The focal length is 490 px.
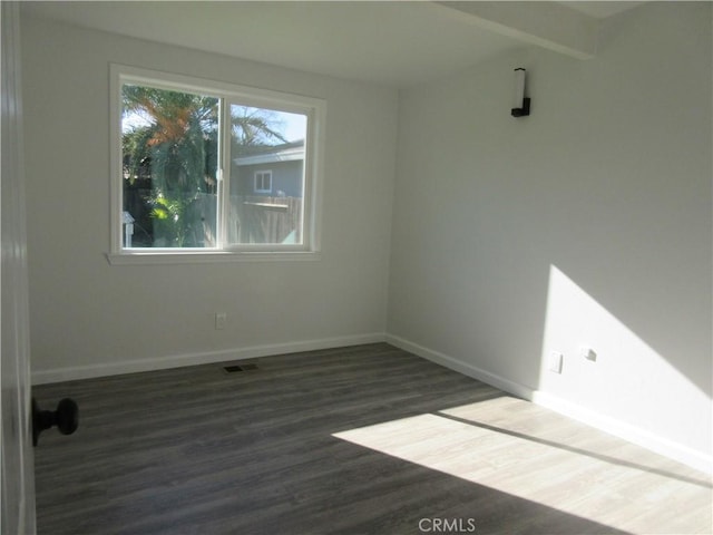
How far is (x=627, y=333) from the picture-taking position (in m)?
2.87

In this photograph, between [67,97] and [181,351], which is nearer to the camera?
[67,97]

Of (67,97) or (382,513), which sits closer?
(382,513)

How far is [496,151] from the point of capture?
3.68 metres

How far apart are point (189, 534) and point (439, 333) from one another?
275cm

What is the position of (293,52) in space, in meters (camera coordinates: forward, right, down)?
(3.66, -0.47, -1.59)

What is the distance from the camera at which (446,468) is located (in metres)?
2.48

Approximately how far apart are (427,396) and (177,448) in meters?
1.69

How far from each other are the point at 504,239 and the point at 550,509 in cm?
196

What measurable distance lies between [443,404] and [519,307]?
89cm

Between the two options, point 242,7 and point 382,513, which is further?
point 242,7

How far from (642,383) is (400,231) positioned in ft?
8.04

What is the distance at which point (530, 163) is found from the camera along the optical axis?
11.2 ft

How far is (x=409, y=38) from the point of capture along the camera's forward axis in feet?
10.7

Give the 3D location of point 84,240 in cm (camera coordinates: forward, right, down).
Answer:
(342, -189, -19)

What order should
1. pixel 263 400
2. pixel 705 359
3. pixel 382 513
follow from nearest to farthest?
1. pixel 382 513
2. pixel 705 359
3. pixel 263 400

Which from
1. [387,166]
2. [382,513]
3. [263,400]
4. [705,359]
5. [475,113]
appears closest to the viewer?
[382,513]

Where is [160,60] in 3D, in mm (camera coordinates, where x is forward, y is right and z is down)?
(3561, -1415, -1495)

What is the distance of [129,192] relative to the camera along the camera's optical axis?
3.65 metres

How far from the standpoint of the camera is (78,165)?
11.0ft

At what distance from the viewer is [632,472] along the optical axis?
8.27 ft

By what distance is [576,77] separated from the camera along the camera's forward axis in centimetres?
310

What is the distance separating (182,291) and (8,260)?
3514 millimetres
